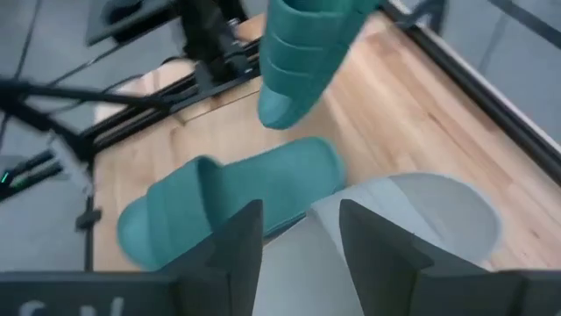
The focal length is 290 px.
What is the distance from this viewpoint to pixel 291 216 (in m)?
0.274

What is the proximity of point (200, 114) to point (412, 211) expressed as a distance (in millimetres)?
507

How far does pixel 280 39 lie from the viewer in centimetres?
22.3

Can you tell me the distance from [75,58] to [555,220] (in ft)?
11.317

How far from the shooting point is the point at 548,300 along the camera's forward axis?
3.6cm

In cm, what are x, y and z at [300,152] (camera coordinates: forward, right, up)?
(30.1, 2.3, 0.8)

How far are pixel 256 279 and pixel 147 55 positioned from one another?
105.53 inches

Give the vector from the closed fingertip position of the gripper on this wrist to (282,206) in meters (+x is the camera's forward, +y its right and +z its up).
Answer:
(0.173, -0.006, -0.028)

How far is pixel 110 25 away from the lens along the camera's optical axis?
2.627 ft

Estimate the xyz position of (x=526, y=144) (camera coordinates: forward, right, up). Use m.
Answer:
(0.394, 0.348, 0.022)

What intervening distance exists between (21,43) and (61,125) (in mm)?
3863

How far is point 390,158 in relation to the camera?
1.485 ft

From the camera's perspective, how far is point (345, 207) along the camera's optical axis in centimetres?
9.8

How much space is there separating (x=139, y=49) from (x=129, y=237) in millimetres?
2593

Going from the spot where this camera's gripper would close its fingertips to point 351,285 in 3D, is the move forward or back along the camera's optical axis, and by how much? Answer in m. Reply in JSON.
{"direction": "forward", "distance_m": 0.122}

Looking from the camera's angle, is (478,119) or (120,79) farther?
(120,79)

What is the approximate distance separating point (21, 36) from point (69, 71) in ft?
4.731

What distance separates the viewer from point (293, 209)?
0.277 meters

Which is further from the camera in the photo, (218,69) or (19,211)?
(19,211)

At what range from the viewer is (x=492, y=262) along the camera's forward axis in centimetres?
35.1

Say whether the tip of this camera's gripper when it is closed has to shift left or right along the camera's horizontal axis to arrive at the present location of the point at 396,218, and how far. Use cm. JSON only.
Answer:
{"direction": "right", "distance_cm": 8.2}

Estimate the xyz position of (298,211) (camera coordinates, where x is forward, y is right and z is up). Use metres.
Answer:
(0.274, 0.020, -0.050)

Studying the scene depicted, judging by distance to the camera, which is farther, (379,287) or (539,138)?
(539,138)

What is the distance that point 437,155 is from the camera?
432 mm

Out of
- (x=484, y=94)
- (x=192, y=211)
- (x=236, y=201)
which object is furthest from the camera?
(x=484, y=94)

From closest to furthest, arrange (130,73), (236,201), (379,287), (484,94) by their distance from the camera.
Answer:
1. (379,287)
2. (236,201)
3. (484,94)
4. (130,73)

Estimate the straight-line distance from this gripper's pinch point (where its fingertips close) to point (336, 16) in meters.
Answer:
0.158
